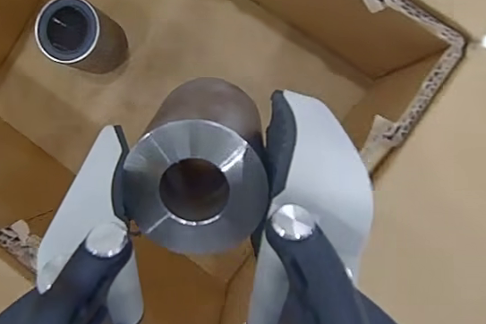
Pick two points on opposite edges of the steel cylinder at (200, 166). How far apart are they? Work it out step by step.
Physical span ≈ 3.5 cm
Edges: (123, 177), (262, 158)
Span in pixels = √((262 − 123)² + (177 − 158)²) = 140 px
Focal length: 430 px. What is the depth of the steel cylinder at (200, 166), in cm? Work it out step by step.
Depth = focal length × physical span / span in pixels = 430 × 3.5 / 140 = 10.8 cm
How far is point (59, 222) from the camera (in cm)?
9.7
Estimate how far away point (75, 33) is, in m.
0.343
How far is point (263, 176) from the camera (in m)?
0.103
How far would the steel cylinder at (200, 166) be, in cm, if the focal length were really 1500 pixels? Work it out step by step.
Depth = focal length × physical span / span in pixels = 1500 × 3.5 / 140 = 37.5 cm
